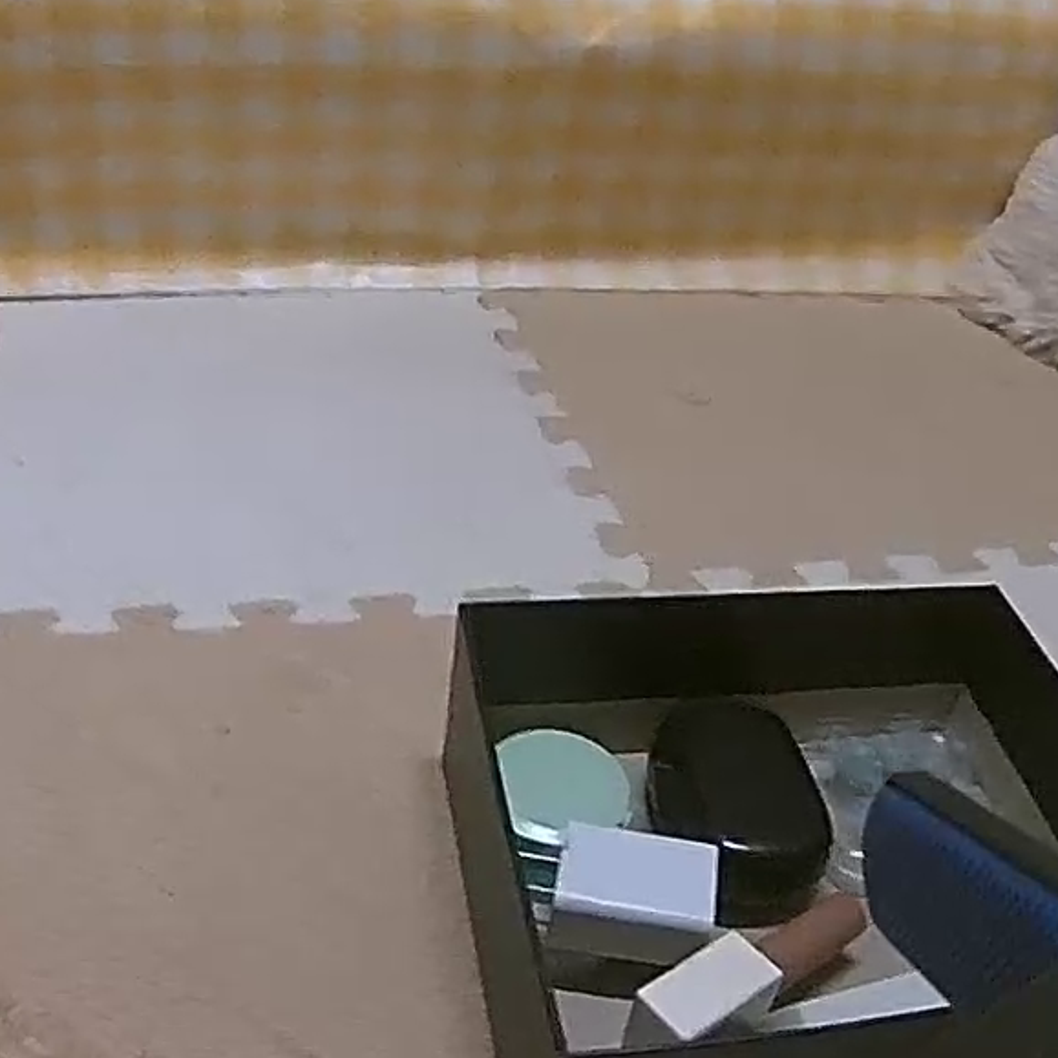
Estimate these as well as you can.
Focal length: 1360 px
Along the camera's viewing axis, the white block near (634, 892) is 14.4 in out.
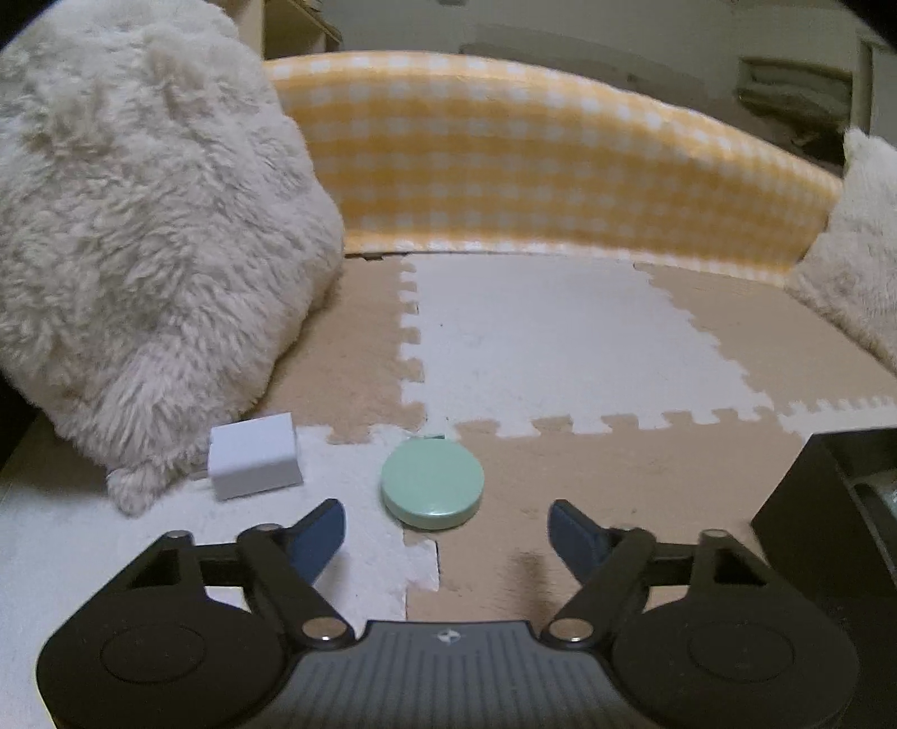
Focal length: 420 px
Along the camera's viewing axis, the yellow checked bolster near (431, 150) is 14.6 in out.
